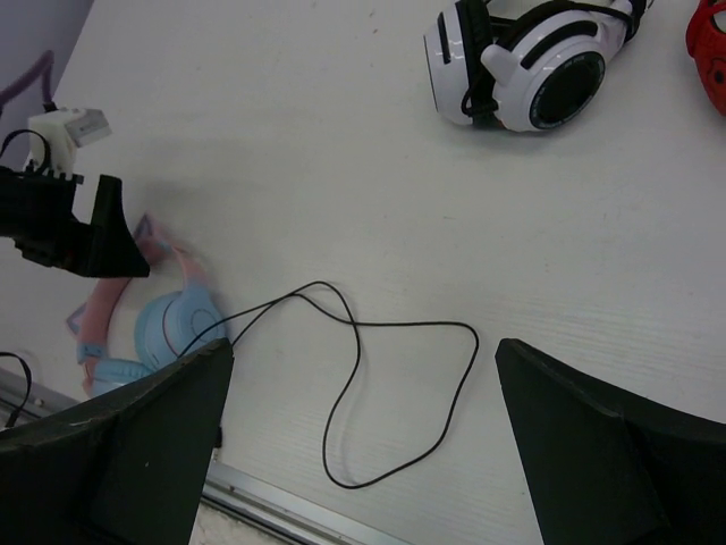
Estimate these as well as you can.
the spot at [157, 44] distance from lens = 64.8 centimetres
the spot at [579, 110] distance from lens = 36.5 centimetres
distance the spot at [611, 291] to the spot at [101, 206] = 45.3 centimetres
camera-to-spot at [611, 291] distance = 34.1 centimetres
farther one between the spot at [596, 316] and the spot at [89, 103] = The spot at [89, 103]
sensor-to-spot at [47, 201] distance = 38.9 centimetres
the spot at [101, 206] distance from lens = 41.7 centimetres
